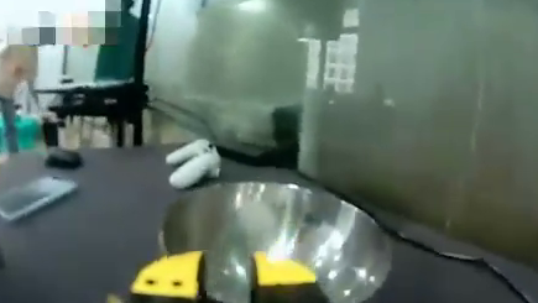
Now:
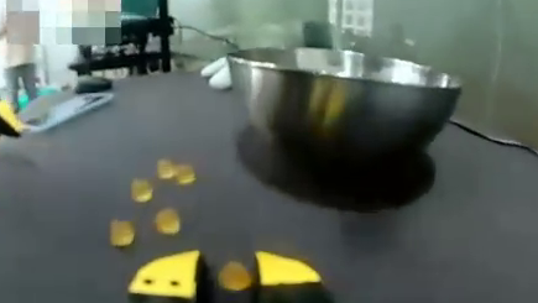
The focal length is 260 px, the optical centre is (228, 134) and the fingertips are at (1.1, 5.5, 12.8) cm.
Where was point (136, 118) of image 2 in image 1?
[106, 205]
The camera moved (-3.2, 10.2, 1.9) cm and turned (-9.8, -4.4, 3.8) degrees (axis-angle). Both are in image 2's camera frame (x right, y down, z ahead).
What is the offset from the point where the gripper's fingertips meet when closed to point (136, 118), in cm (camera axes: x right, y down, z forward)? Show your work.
Match in image 1: (106, 205)
Lens distortion: too large to triangulate
Depth ~ 33.9 cm
Right of the camera ~ -12.5 cm
Down from the camera ~ -2.3 cm
From the fingertips = (right, down, depth) - fingertips = (-12.5, -2.3, 33.9) - (1.1, 5.5, 12.8) = (-13.6, -7.8, 21.1) cm
Between the fingers? no
